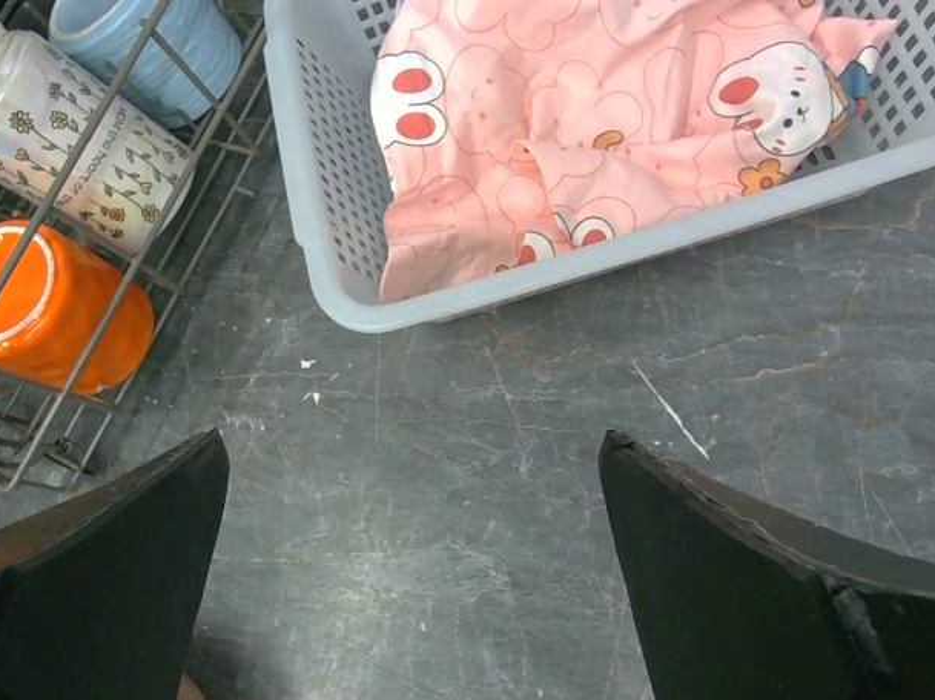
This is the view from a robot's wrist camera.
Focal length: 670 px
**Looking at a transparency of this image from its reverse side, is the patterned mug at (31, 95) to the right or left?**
Right

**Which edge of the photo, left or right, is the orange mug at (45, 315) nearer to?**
Left

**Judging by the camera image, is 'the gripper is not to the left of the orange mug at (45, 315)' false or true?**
True

